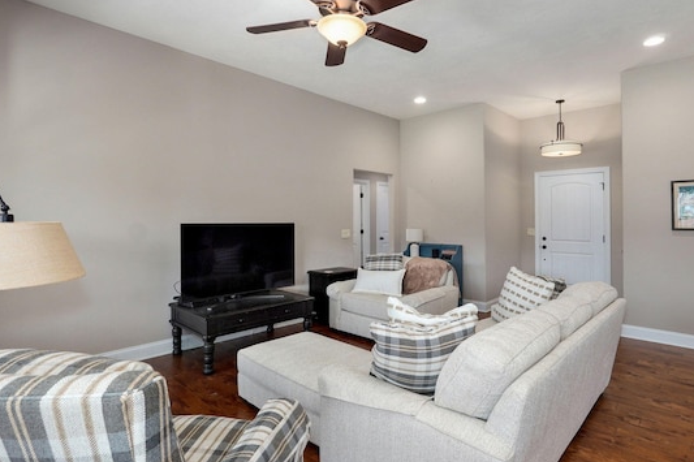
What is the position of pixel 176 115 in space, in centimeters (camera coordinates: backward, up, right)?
(-386, 114, -166)

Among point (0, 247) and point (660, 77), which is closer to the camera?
point (0, 247)

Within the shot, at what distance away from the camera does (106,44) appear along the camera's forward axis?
11.3 feet

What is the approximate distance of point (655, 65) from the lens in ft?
12.6

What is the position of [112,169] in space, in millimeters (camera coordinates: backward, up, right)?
(-3499, 542, -2049)

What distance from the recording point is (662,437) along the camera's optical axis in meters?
2.25

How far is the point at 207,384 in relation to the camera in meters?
3.15

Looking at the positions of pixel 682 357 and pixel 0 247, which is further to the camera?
pixel 682 357

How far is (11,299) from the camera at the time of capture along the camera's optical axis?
10.0 ft

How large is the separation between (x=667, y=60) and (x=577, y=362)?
3.83 metres

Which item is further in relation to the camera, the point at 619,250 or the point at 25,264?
the point at 619,250

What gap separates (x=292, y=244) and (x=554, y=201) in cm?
404

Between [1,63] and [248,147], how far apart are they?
2.04 meters

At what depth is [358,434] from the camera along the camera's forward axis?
169cm

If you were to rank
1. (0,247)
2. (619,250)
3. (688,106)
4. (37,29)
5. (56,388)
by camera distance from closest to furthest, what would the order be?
(56,388)
(0,247)
(37,29)
(688,106)
(619,250)

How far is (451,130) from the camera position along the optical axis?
5.56 metres

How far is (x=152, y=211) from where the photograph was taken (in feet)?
12.2

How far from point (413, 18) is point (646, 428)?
132 inches

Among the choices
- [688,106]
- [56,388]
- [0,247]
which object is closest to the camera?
[56,388]

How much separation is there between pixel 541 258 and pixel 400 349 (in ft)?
16.5

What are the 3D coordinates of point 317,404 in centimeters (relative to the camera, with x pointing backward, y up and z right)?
(-211, -94, -16)

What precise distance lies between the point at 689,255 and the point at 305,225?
4.22 m

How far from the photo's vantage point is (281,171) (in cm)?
471
